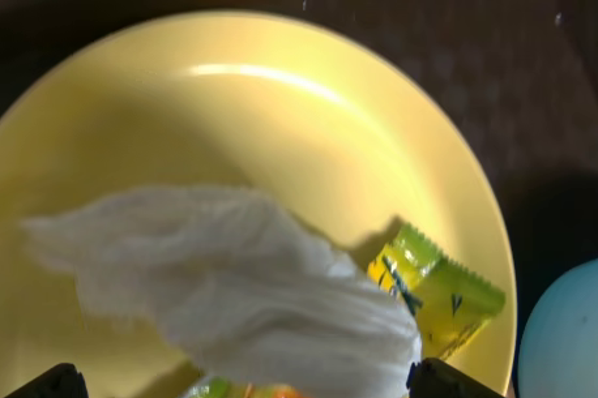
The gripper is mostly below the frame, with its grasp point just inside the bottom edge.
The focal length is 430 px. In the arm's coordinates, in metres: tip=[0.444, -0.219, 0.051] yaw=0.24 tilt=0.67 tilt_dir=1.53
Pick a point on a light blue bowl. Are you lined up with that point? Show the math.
Light blue bowl: at (589, 339)
Spot straight below the gripper: (219, 369)
Gap right in the image ≈ 0.119 m
Gap up in the image ≈ 0.008 m
Image right, in the arm's axes = (cos(yaw), sin(yaw)) = (cos(0.24), sin(0.24)) = (0.971, 0.238)
Image up, in the arm's axes = (-sin(yaw), cos(yaw)) = (-0.238, 0.971)
Move = gap right · image right + gap up · image up = 0.119 · (0.971, 0.238) + 0.008 · (-0.238, 0.971) = (0.114, 0.036) m
New position = tip + move = (0.444, -0.219) + (0.114, 0.036) = (0.558, -0.183) m
Distance to move = √(0.114² + 0.036²) = 0.120 m
Lined up (within 0.02 m)? 0.120 ≥ 0.02, so no
